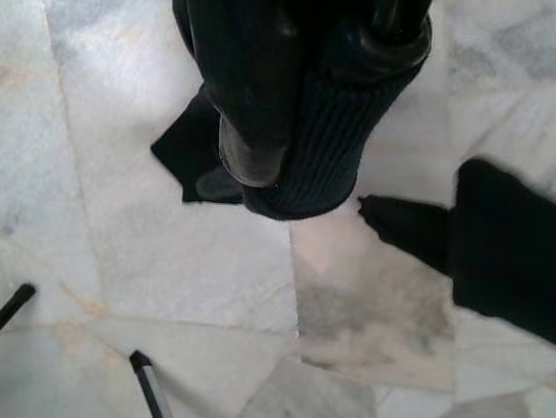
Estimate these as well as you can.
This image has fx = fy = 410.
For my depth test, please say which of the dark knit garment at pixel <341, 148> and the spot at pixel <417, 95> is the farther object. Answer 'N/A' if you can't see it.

The spot at pixel <417, 95>.

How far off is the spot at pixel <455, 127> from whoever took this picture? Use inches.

27 inches.

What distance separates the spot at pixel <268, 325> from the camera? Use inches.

28 inches.

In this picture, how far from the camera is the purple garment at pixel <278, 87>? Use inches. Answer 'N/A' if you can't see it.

N/A

